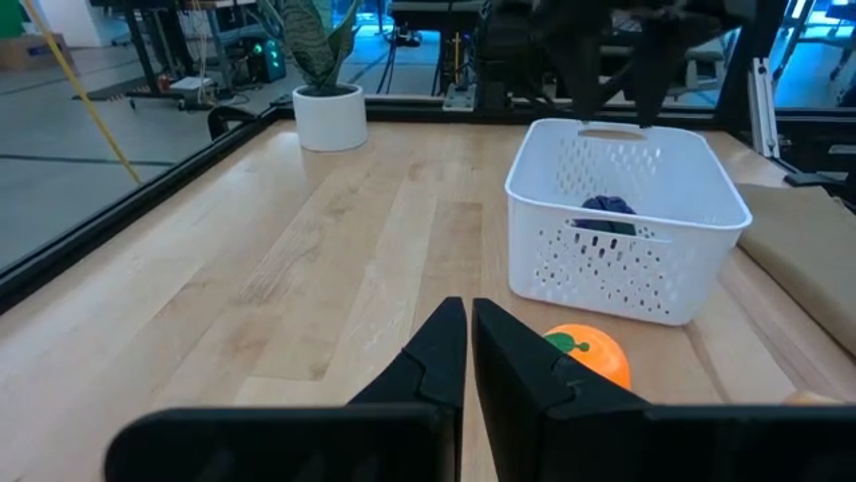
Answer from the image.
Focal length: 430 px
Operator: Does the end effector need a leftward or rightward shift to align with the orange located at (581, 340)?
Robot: right
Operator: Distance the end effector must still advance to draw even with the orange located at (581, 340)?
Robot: 10.4 cm
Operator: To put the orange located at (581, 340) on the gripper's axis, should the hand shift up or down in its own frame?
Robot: down
